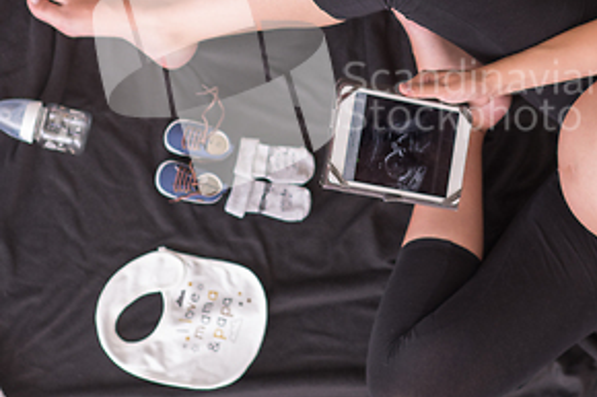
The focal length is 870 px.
sensor-to-tablet with ultrasound image distance (m)	1.12
the tablet with ultrasound image physical width (m)	0.13
